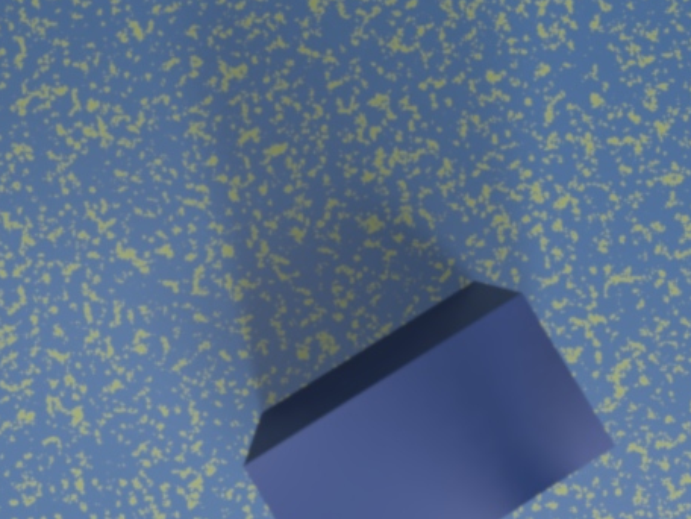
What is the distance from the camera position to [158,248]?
18.5 cm

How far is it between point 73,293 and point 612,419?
12.8cm

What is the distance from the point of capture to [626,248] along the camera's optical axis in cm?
18.9

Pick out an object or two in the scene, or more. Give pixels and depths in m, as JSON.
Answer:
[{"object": "block", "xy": [422, 442], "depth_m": 0.143}]

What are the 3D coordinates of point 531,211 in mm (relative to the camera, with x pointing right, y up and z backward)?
(43, 11, -188)

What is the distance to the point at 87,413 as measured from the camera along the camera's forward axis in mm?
186

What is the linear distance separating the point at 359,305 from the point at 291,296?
16mm

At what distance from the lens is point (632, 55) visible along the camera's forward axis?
7.39 inches

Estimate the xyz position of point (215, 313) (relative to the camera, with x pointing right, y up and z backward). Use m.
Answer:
(-0.030, -0.012, -0.186)

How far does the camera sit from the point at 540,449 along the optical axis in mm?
144

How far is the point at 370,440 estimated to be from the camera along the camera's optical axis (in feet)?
0.469

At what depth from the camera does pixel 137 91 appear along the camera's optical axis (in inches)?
7.26

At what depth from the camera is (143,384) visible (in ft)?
0.610
